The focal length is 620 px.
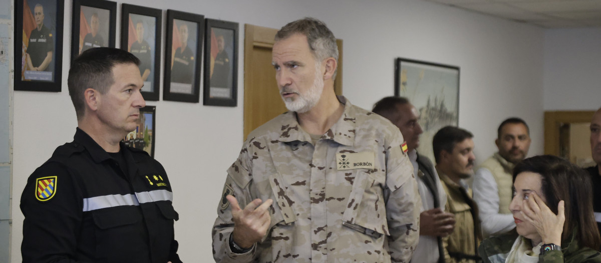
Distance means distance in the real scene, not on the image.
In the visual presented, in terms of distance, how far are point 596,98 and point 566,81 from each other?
40 centimetres

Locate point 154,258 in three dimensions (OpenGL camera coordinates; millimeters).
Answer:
(-485, -421, -2041)

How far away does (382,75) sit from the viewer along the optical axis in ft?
18.0

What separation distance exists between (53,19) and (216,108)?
4.05 feet

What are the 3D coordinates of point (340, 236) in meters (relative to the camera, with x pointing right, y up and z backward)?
(0.13, -0.35, -2.03)

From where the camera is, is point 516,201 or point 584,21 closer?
point 516,201

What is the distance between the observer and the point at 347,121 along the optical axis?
7.05 feet

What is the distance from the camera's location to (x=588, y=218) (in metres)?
2.15

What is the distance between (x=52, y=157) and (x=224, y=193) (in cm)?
57

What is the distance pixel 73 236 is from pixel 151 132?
6.20ft

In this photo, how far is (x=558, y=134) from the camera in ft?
24.9

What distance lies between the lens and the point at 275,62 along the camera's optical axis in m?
2.13

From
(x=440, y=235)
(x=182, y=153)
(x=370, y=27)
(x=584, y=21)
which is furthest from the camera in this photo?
(x=584, y=21)

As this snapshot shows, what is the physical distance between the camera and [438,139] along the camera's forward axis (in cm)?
402

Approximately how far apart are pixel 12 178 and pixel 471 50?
483 centimetres

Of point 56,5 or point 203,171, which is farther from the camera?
point 203,171

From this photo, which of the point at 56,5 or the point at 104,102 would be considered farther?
the point at 56,5

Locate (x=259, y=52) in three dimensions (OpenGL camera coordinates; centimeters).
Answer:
(-29, 57, -445)

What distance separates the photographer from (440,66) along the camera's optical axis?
6023 mm

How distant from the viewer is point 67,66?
3.29m

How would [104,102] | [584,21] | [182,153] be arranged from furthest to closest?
1. [584,21]
2. [182,153]
3. [104,102]

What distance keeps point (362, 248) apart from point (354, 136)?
386 mm

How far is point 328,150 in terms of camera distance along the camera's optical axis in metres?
2.10
